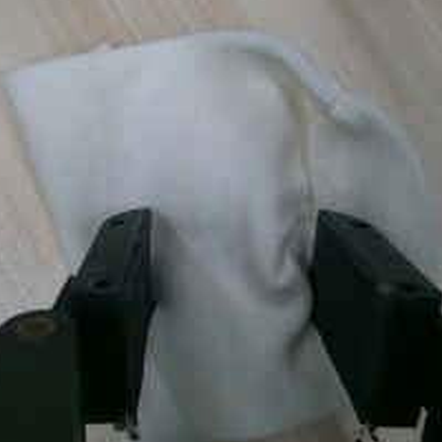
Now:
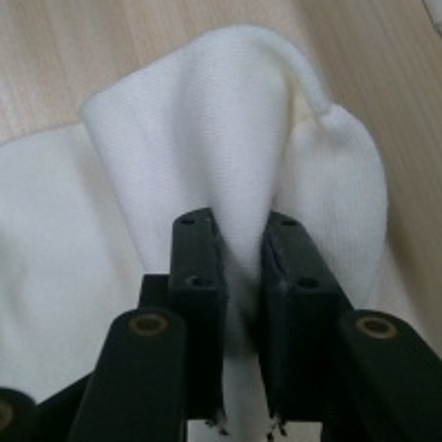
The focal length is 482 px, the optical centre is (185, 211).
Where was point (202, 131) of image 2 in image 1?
moved
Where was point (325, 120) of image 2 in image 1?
moved
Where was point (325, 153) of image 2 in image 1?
moved
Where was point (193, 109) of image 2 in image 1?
moved
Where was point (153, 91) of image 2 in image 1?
moved
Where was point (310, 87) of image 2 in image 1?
moved
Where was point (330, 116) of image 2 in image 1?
moved
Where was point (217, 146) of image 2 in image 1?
moved
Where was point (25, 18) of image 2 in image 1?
out of view
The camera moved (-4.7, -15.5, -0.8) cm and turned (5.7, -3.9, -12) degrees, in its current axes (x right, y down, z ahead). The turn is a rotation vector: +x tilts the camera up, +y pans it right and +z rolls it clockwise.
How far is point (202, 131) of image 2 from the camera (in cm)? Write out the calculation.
Match in image 1: it moved, so can't triangulate
Depth by eye ≈ 9.6 cm
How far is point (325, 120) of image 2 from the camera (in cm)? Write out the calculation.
Match in image 1: it moved, so can't triangulate
Depth by eye ≈ 9.4 cm
